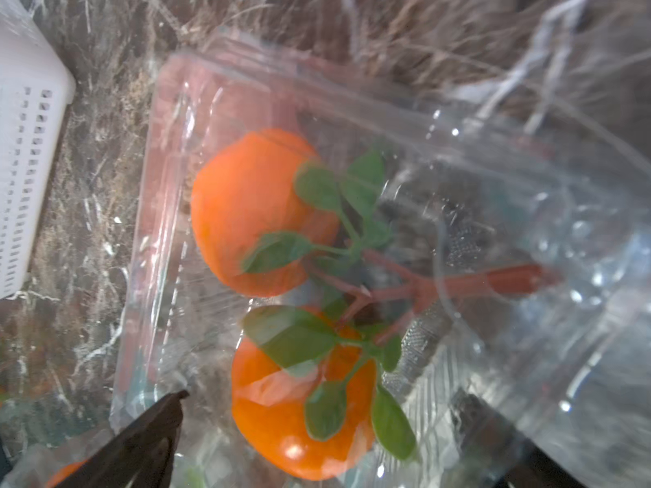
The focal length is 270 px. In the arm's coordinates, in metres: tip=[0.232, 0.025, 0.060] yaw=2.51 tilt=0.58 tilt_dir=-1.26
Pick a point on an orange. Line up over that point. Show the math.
Orange: at (327, 456)
Going straight down, the gripper lands at: (368, 342)
Offset right in the picture ≈ 0.003 m
Offset up in the picture ≈ -0.018 m
Picture right, in the arm's axes = (cos(yaw), sin(yaw)) = (cos(2.51), sin(2.51)) = (-0.807, 0.590)
Picture up, in the arm's axes = (-sin(yaw), cos(yaw)) = (-0.590, -0.807)
Move = offset right · picture right + offset up · picture up = 0.003 · (-0.807, 0.590) + (-0.018) · (-0.590, -0.807) = (0.008, 0.016) m
Target = tip + move = (0.232, 0.025) + (0.008, 0.016) = (0.240, 0.041) m
Length of the move = √(0.008² + 0.016²) = 0.018 m
Already lined up (within 0.02 m)? 0.018 < 0.02, so yes
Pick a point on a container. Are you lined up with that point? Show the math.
Container: at (479, 227)
Going straight down, the gripper lands at: (368, 342)
Offset right in the picture ≈ 0.047 m
Offset up in the picture ≈ 0.056 m
Picture right, in the arm's axes = (cos(yaw), sin(yaw)) = (cos(2.51), sin(2.51)) = (-0.807, 0.590)
Picture up, in the arm's axes = (-sin(yaw), cos(yaw)) = (-0.590, -0.807)
Move = offset right · picture right + offset up · picture up = 0.047 · (-0.807, 0.590) + 0.056 · (-0.590, -0.807) = (-0.071, -0.017) m
Target = tip + move = (0.232, 0.025) + (-0.071, -0.017) = (0.161, 0.008) m
Length of the move = √((-0.071)² + (-0.017)²) = 0.073 m
Lined up (within 0.02 m)? 0.073 ≥ 0.02, so no
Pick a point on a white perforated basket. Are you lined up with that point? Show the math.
White perforated basket: at (2, 83)
Going straight down, the gripper lands at: (368, 342)
Offset right in the picture ≈ -0.249 m
Offset up in the picture ≈ 0.144 m
Picture right, in the arm's axes = (cos(yaw), sin(yaw)) = (cos(2.51), sin(2.51)) = (-0.807, 0.590)
Picture up, in the arm's axes = (-sin(yaw), cos(yaw)) = (-0.590, -0.807)
Move = offset right · picture right + offset up · picture up = -0.249 · (-0.807, 0.590) + 0.144 · (-0.590, -0.807) = (0.116, -0.263) m
Target = tip + move = (0.232, 0.025) + (0.116, -0.263) = (0.348, -0.238) m
Length of the move = √(0.116² + (-0.263)²) = 0.287 m
Lined up (within 0.02 m)? 0.287 ≥ 0.02, so no
